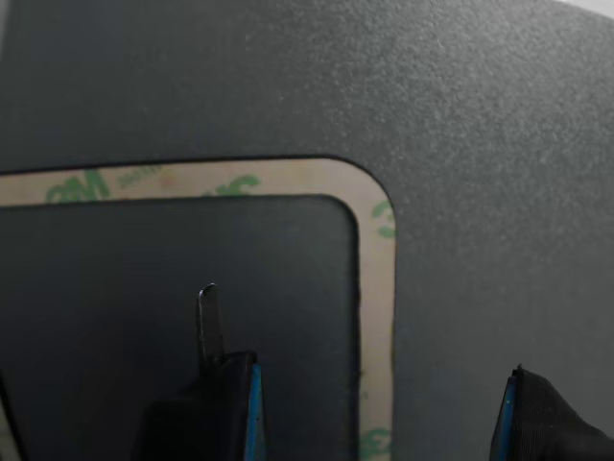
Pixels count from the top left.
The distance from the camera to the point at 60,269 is 20.9 cm.
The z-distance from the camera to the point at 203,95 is 18.8 cm.
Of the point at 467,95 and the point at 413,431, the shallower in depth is the point at 467,95.
